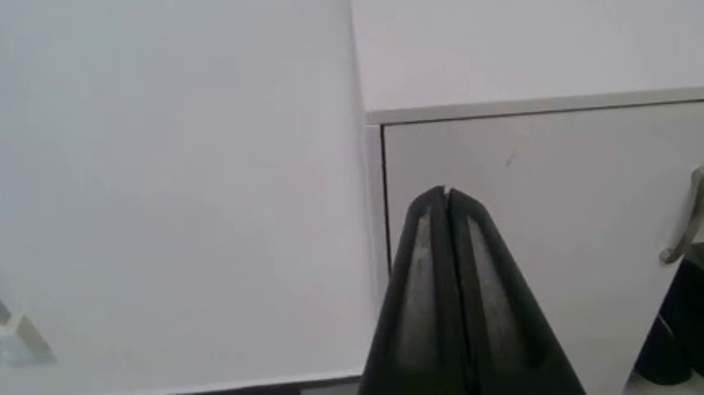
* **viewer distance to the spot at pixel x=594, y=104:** 0.331 metres
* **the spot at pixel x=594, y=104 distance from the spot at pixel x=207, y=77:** 0.446 metres
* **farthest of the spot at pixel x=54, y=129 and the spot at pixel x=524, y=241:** the spot at pixel x=54, y=129
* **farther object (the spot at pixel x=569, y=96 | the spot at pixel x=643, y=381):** the spot at pixel x=643, y=381
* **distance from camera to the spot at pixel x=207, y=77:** 0.635 metres
